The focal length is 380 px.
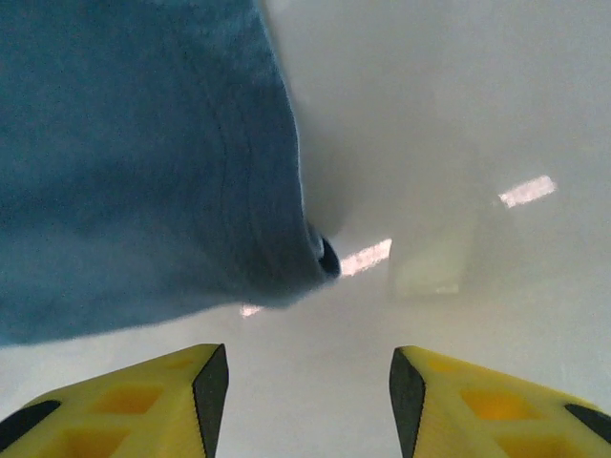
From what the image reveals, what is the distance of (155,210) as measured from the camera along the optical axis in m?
0.10

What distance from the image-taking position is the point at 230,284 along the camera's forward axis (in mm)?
106

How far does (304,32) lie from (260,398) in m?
0.12

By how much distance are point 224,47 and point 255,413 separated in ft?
0.40

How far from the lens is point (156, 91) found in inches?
3.30

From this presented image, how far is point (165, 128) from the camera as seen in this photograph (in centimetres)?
8.8

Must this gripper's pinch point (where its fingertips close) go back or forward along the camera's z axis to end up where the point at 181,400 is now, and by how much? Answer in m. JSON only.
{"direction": "back", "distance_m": 0.029}

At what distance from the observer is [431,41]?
2.84 inches

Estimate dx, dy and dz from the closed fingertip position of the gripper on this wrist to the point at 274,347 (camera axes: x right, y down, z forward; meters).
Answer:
(-0.011, 0.004, 0.025)

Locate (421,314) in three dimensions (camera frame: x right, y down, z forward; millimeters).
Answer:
(33, 24, 104)

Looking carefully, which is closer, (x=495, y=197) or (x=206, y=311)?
(x=495, y=197)

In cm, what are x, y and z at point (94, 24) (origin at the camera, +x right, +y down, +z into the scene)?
(-4.4, -4.3, 7.8)

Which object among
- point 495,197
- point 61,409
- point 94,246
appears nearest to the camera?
point 61,409

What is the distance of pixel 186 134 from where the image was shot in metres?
0.09

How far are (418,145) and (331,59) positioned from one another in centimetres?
2.6

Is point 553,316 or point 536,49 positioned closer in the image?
point 536,49

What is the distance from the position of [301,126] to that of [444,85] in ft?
0.10

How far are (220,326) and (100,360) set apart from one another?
0.173 feet

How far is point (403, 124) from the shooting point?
8.0 centimetres

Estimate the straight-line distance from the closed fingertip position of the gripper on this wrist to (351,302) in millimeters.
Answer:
21

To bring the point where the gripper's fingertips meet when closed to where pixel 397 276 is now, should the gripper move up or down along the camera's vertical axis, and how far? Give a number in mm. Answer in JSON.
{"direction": "up", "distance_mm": 21}

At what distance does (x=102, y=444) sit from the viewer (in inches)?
2.33

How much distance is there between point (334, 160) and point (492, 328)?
0.212 ft

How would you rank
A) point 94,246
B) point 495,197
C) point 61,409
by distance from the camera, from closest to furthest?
point 61,409 → point 495,197 → point 94,246

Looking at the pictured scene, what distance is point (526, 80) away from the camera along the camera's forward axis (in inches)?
2.87

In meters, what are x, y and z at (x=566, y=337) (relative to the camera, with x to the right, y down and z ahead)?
(0.071, 0.029, 0.101)

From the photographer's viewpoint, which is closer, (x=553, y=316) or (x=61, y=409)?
(x=61, y=409)
